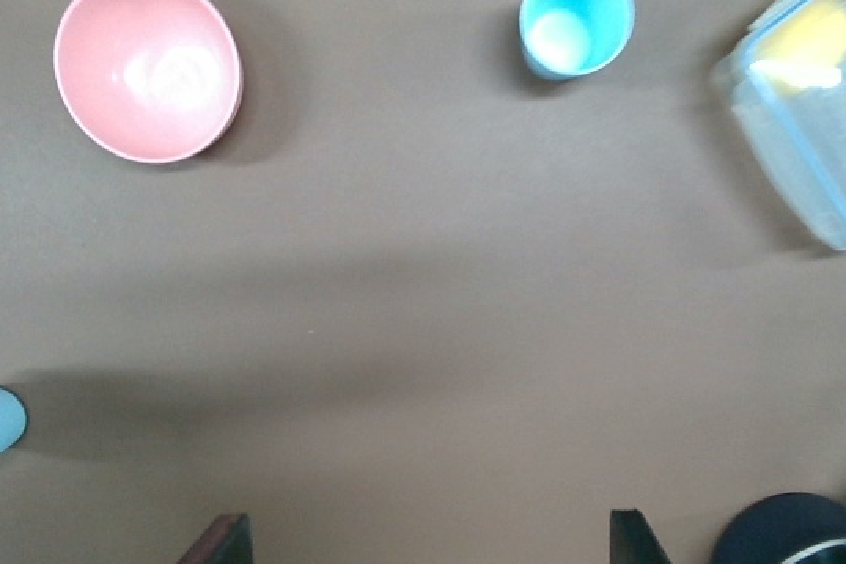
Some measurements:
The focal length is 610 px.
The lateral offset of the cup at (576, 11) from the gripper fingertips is 10 centimetres right.
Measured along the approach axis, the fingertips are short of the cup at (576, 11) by 35 centimetres.
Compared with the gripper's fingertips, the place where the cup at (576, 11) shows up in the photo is higher.
